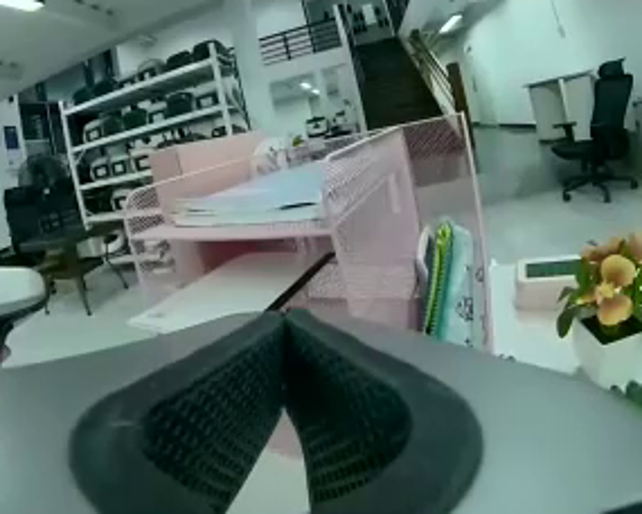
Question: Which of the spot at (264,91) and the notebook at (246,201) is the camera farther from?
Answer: spot at (264,91)

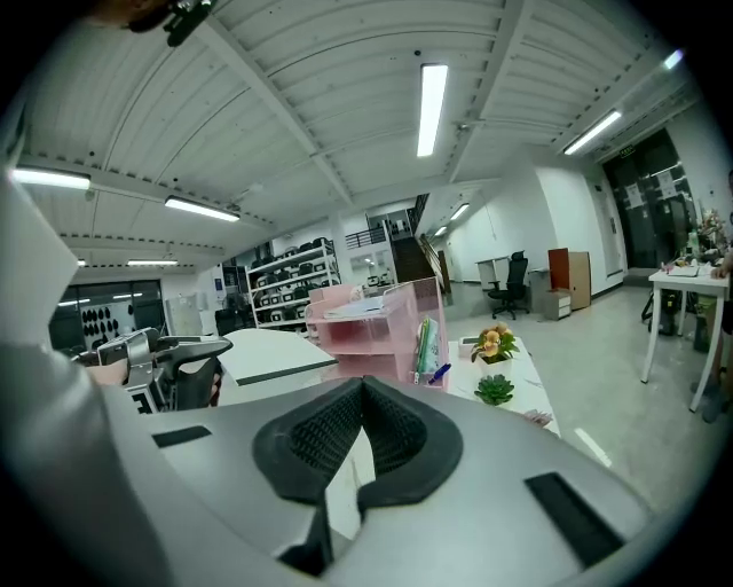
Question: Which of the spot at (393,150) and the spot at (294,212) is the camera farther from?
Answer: spot at (294,212)

